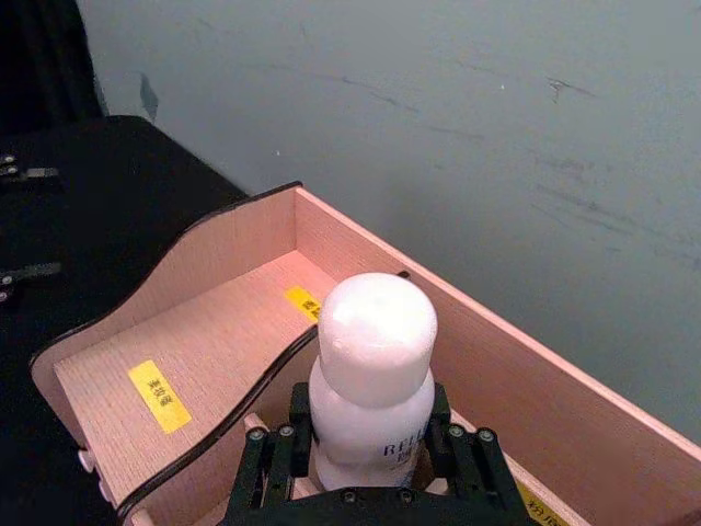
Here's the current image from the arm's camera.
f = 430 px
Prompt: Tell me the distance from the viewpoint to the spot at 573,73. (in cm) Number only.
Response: 22.9

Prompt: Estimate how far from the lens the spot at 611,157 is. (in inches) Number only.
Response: 9.2

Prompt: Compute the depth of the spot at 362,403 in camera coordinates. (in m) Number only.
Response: 0.126

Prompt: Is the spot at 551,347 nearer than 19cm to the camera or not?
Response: No

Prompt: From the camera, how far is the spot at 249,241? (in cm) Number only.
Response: 29.5

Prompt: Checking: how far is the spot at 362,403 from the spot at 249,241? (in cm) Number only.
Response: 19.1

